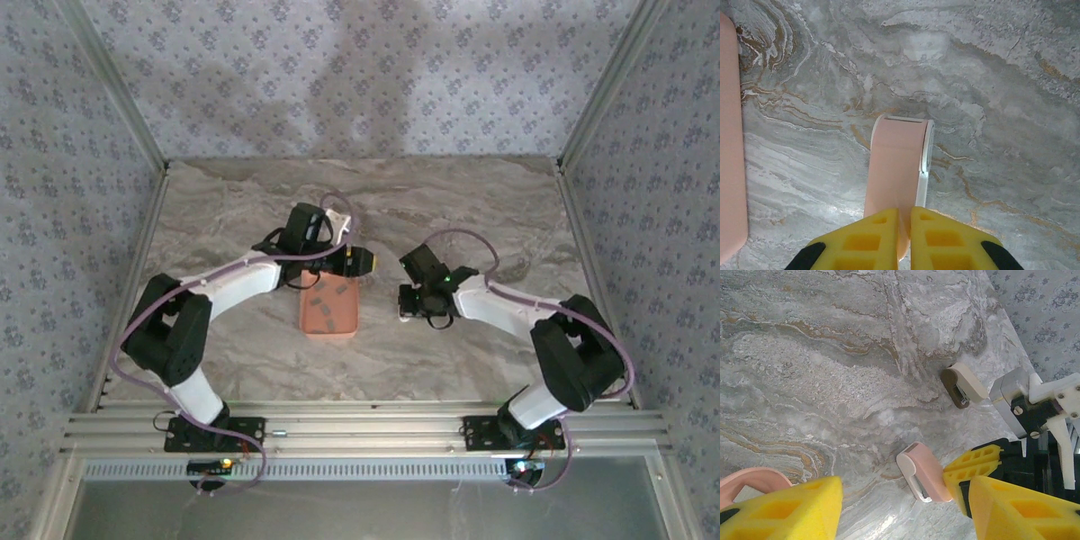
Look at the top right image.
For the fingers to line up with the pink stapler at 898,169, the hand should shift 0.002 meters to the left.
Seen from the wrist camera, the pink stapler at 898,169 sits off the gripper axis vertically, at 0.018 meters up.
The pink stapler at 898,169 lies at roughly 0.096 meters from the camera.
